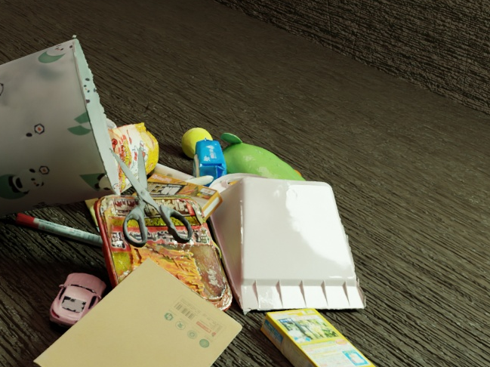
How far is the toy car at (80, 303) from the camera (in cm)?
88.0
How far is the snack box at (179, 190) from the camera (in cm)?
109.7
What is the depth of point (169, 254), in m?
0.885
